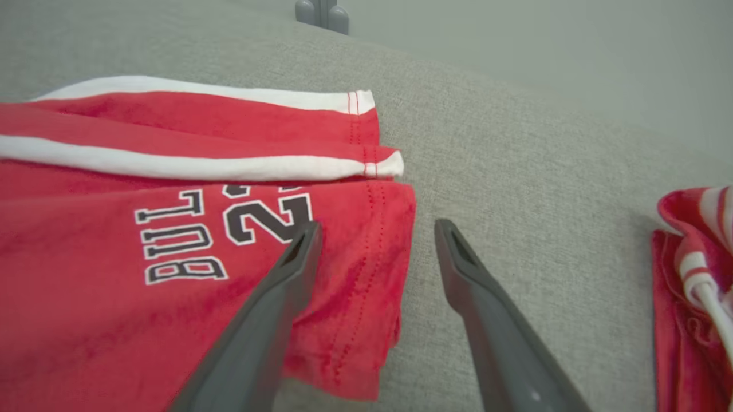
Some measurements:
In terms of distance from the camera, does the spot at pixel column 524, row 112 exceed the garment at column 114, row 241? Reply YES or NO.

YES.

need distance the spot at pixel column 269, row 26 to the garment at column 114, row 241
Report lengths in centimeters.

Looks like 22 cm.

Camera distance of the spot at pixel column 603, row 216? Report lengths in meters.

It's about 0.17 m away.

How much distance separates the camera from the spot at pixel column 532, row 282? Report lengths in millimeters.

140 mm.

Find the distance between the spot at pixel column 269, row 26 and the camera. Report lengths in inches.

Roughly 9 in from the viewpoint.

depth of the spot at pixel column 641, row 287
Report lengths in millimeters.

The camera is 148 mm from the spot at pixel column 641, row 287.

